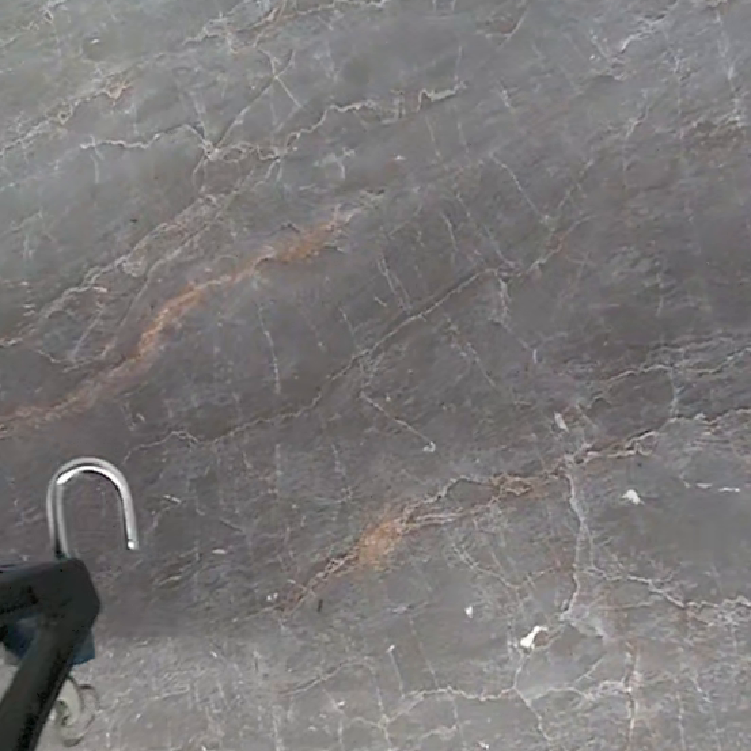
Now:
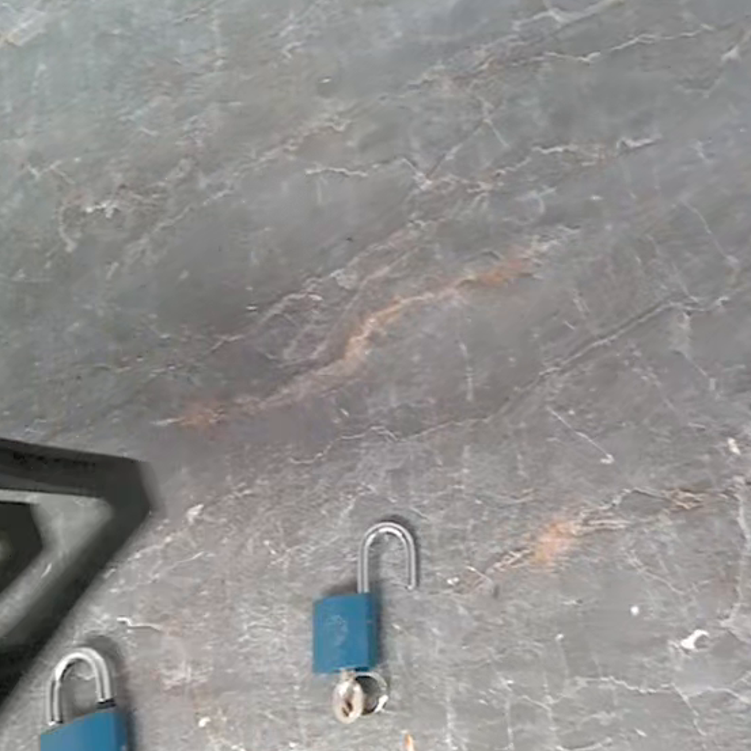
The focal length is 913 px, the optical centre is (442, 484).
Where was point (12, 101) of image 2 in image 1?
out of view
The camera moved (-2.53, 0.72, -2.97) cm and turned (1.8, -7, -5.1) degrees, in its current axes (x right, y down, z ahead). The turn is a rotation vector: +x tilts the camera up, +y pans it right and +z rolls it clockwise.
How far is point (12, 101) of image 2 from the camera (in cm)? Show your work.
Same point in image 1: out of view, so can't triangulate
Depth ~ 48.9 cm
